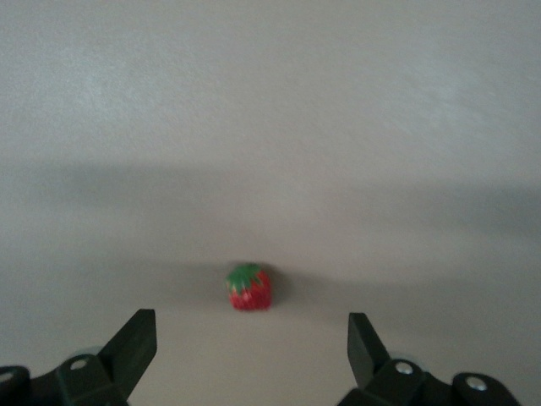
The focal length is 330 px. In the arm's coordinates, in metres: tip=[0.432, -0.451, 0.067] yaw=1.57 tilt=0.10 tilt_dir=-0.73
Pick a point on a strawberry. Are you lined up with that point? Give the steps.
Strawberry: at (248, 282)
Where the gripper would land: (263, 287)
Offset right in the picture ≈ -0.009 m
Offset up in the picture ≈ 0.004 m
Picture right, in the arm's axes = (cos(yaw), sin(yaw)) = (cos(1.57), sin(1.57)) = (0.001, 1.000)
Picture up, in the arm's axes = (-sin(yaw), cos(yaw)) = (-1.000, 0.001)
Move = offset right × picture right + offset up × picture up = -0.009 × (0.001, 1.000) + 0.004 × (-1.000, 0.001) = (-0.004, -0.009) m
Target = tip + move = (0.432, -0.451) + (-0.004, -0.009) = (0.428, -0.460) m
Length of the move = √((-0.004)² + (-0.009)²) = 0.010 m
Lined up (within 0.02 m)? 0.010 < 0.02, so yes
